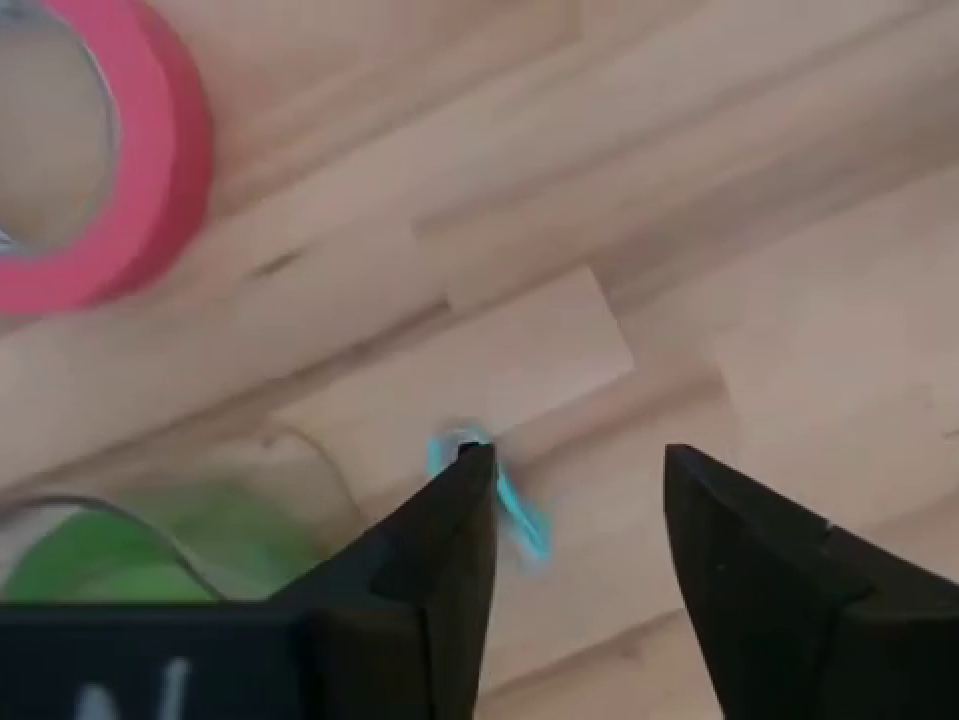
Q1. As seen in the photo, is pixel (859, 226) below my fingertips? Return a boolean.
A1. False.

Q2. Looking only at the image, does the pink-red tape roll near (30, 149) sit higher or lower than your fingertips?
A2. Higher.

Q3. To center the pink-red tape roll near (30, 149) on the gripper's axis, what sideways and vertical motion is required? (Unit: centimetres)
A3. Left 18.6 cm; up 5.0 cm.

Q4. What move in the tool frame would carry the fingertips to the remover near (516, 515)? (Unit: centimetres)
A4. Left 1.4 cm; down 7.9 cm; forward 11.2 cm.

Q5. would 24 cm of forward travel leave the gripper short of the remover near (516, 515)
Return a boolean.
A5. False

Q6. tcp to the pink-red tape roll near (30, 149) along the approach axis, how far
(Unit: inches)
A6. About 5.6 in.

